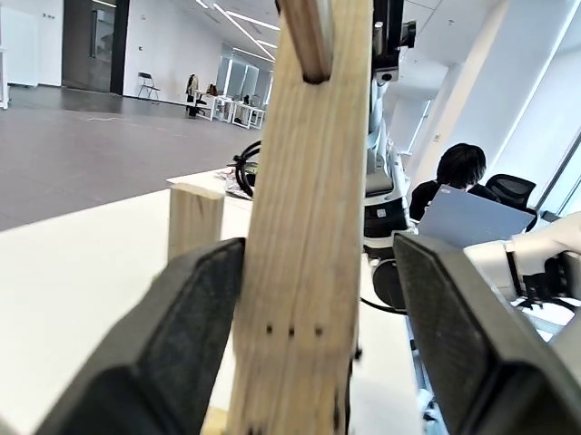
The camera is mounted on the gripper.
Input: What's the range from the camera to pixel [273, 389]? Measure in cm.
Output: ~8.5 centimetres
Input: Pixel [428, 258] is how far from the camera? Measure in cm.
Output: ~7.2 centimetres
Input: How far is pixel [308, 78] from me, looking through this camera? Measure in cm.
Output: ~10.0 centimetres
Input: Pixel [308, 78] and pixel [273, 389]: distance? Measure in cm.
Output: ~10.6 centimetres
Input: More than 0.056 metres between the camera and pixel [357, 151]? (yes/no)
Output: yes
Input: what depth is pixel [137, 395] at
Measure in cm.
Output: ~4.9 centimetres
